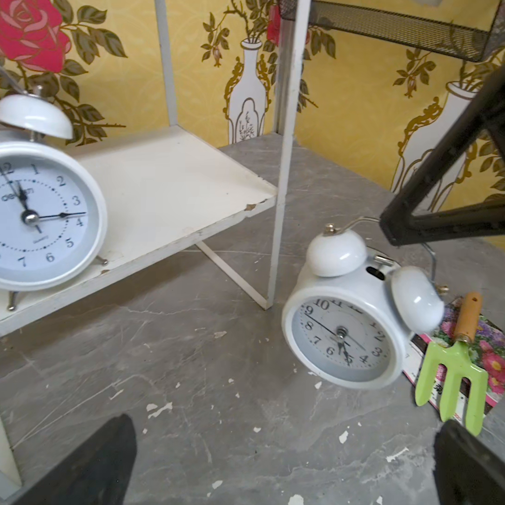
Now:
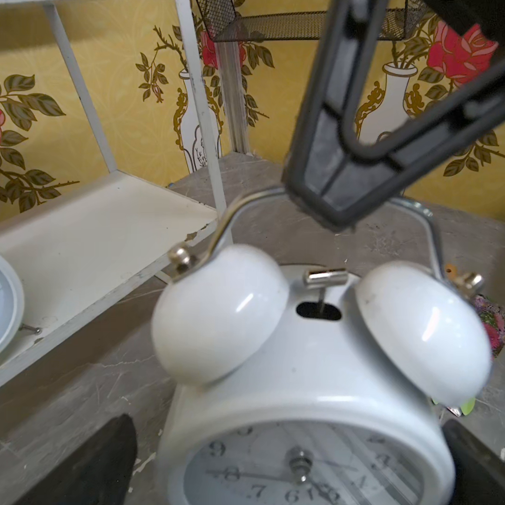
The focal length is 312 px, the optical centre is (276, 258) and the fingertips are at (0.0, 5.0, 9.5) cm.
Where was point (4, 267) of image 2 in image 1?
[97, 195]
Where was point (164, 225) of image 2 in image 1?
[225, 190]
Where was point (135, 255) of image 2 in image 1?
[196, 212]
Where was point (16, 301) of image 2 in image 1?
[100, 229]
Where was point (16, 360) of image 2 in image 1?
[83, 285]
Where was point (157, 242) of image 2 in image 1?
[217, 205]
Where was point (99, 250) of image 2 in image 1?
[161, 199]
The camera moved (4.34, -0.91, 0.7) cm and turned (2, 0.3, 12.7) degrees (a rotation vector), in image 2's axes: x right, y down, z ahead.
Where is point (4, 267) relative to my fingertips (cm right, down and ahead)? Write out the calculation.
Match in image 1: (97, 195)
Lens distortion: small
Corrected for the turn = (97, 195) rotated by (-2, -0.3, -12.7) degrees = (87, 247)
Shift in x = 87 - 4 = 83 px
Pixels from centre = 87 - 276 = -189 px
Depth = (focal length × move right - pixels from centre × move ahead) / shift = (312 × 4.34 - (-189) × 0.7) / 83 = (1354.08 - (-132.3)) / 83 = 1486.38 / 83 = 17.9 cm
Right of the camera = (x - centre x) × depth / focal length = (4 - 276) × 17.9 / 312 = -15.6 cm
Down from the camera = (y - centre y) × depth / focal length = (267 - 258) × 17.9 / 312 = 0.5 cm
Offset = (right, down, depth) - fingertips = (-15.6, 0.5, 17.9) - (0.0, 5.0, 9.5) = (-15.6, -4.5, 8.4) cm
Between the fingers? no
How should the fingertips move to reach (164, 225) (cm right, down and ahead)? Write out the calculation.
Match in image 1: (225, 190)
Lens distortion: small
Corrected for the turn = (225, 190) rotated by (-2, -0.3, -12.7) degrees = (211, 214)
Shift in x = 211 - 164 = 47 px
Pixels from centre = 211 - 276 = -65 px
Depth = (focal length × move right - pixels from centre × move ahead) / shift = (312 × 4.34 - (-65) × 0.7) / 47 = (1354.08 - (-45.5)) / 47 = 1399.58 / 47 = 29.8 cm
Right of the camera ≈ -10.7 cm
Down from the camera ≈ -3.0 cm
Offset = (right, down, depth) - fingertips = (-10.7, -3.0, 29.8) - (0.0, 5.0, 9.5) = (-10.7, -8.0, 20.3) cm
Between the fingers? no
